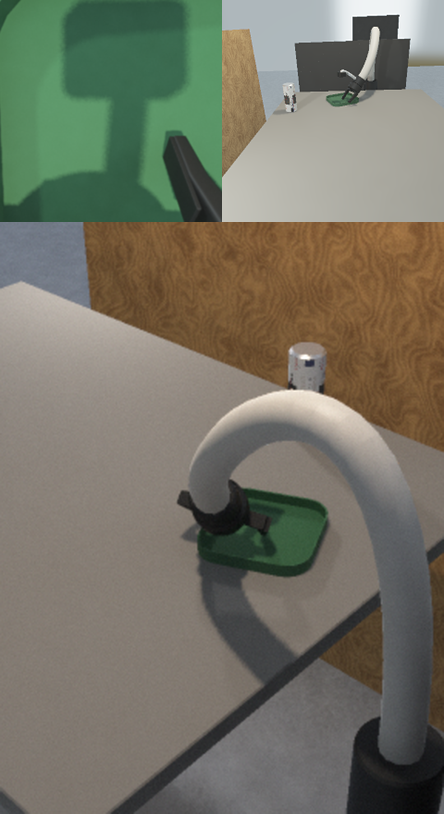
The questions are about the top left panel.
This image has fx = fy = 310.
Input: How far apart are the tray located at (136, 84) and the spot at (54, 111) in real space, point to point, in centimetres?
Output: About 3.7 cm.
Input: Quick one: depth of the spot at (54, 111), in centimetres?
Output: About 13.0 cm.
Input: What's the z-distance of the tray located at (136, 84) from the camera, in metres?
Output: About 0.133 m.
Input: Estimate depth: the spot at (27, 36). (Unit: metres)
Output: About 0.130 m.
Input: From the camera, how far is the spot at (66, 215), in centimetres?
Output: About 13.0 cm.
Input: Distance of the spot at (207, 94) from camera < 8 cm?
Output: Nope.
